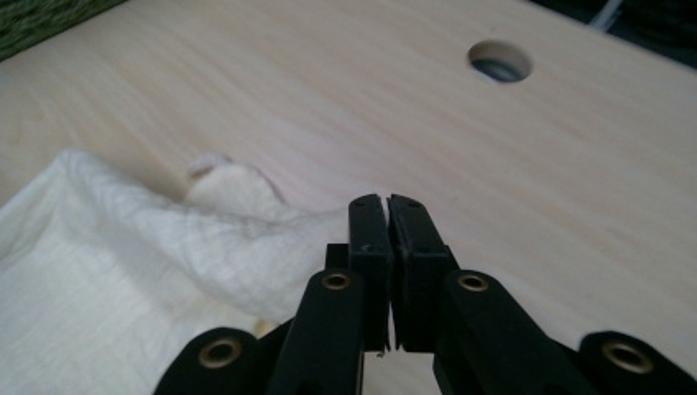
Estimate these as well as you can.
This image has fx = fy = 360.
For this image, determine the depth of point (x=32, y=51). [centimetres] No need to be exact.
28
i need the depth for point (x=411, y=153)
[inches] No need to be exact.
9
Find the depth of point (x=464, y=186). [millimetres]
218
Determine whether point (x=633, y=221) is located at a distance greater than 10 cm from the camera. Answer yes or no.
Yes.
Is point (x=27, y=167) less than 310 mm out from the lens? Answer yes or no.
Yes.
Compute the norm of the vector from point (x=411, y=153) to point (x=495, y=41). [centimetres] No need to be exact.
14
